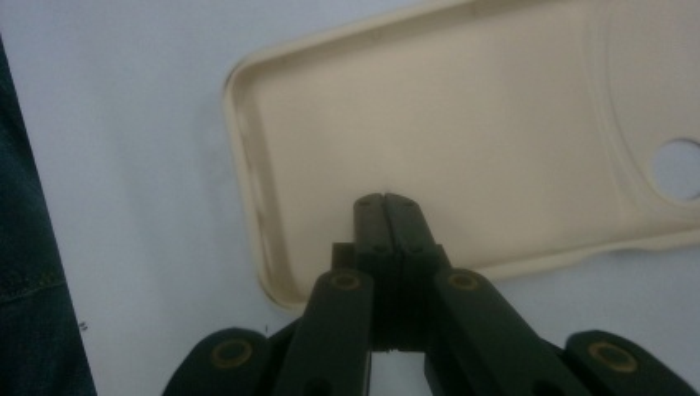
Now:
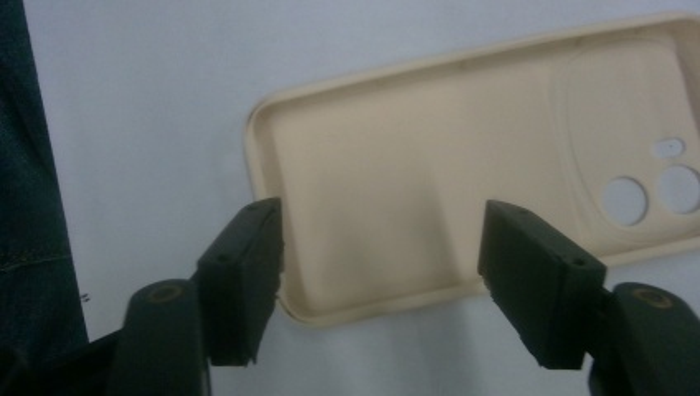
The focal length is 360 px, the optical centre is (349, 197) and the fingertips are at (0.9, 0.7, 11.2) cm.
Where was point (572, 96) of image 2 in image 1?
[611, 42]
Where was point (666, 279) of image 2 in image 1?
out of view
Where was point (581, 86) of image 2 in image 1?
[624, 29]
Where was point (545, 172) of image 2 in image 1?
[578, 139]
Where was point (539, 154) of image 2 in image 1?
[570, 117]
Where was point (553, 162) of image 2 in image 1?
[588, 126]
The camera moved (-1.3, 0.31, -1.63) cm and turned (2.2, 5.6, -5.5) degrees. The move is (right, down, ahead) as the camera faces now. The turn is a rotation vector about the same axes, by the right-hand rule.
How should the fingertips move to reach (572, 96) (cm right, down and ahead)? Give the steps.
In image 1: (611, 42)
Lens distortion: small
Without the rotation = (611, 42) rotated by (-2.2, -5.6, 5.5) degrees = (569, 89)
Parallax in y = 89 - 96 = -7 px, too small to triangulate
Depth ≈ 13.1 cm
Right of the camera = (x - centre x) * depth / focal length = (572 - 349) * 13.1 / 360 = 8.1 cm
Down from the camera = (y - centre y) * depth / focal length = (96 - 197) * 13.1 / 360 = -3.7 cm
From the fingertips = (right, down, depth) - fingertips = (8.1, -3.7, 13.1) - (0.9, 0.7, 11.2) = (7.2, -4.4, 1.9) cm
Would the fingertips close on that exact spot? no
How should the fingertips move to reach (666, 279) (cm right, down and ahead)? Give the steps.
In image 1: out of view, so can't triangulate
Depth ≈ 12.6 cm
Right of the camera = (x - centre x) * depth / focal length = (666 - 349) * 12.6 / 360 = 11.1 cm
Down from the camera = (y - centre y) * depth / focal length = (279 - 197) * 12.6 / 360 = 2.9 cm
From the fingertips = (right, down, depth) - fingertips = (11.1, 2.9, 12.6) - (0.9, 0.7, 11.2) = (10.2, 2.2, 1.4) cm
Would the fingertips close on that exact spot? no
